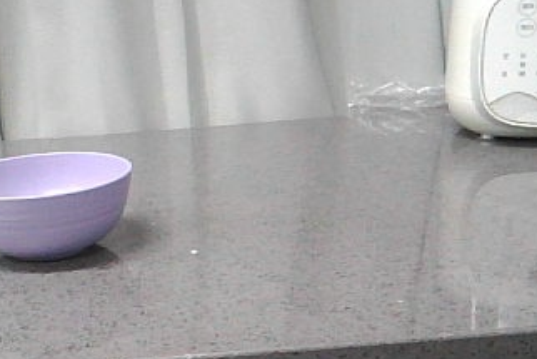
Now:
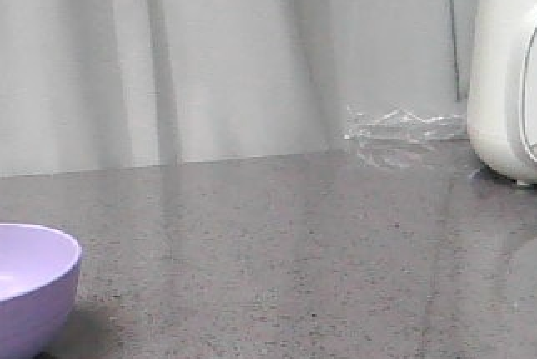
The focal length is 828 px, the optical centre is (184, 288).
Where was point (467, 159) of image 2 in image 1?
[450, 122]
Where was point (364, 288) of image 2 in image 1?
[344, 204]
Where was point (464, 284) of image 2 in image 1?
[421, 201]
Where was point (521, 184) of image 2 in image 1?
[484, 137]
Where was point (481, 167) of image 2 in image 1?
[457, 127]
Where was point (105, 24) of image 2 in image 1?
[146, 9]
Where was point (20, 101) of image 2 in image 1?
[75, 74]
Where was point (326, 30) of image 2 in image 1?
[331, 15]
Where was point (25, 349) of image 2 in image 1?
[93, 231]
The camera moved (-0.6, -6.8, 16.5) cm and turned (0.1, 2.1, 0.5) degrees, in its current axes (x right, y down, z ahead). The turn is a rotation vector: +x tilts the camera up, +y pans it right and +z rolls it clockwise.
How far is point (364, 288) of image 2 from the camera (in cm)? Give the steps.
In image 1: (344, 204)
Lens distortion: small
Without the rotation = (344, 204) rotated by (-0.1, -2.1, -0.5) degrees = (312, 205)
Shift in y = 205 - 288 = -83 px
Pixels from centre = 205 - 288 = -83 px
Depth = (focal length × move down - pixels from centre × move ahead) / shift = (828 × (-6.8) - (-83) × 16.5) / (-83) = (-5630.4 - (-1369.5)) / (-83) = -4260.9 / (-83) = 51.3 cm
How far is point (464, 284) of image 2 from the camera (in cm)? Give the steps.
In image 1: (421, 201)
Lens distortion: small
Without the rotation = (421, 201) rotated by (-0.1, -2.1, -0.5) degrees = (388, 201)
Shift in y = 201 - 284 = -83 px
Pixels from centre = 201 - 288 = -87 px
Depth = (focal length × move down - pixels from centre × move ahead) / shift = (828 × (-6.8) - (-87) × 16.5) / (-83) = (-5630.4 - (-1435.5)) / (-83) = -4194.9 / (-83) = 50.5 cm
